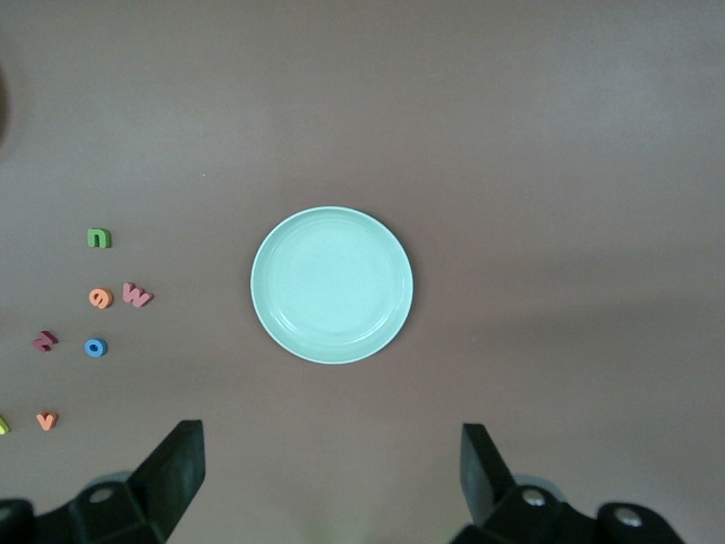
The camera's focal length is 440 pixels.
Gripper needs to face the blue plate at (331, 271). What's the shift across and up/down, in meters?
0.028m to the left / 0.017m up

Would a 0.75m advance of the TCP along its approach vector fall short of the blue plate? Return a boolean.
false

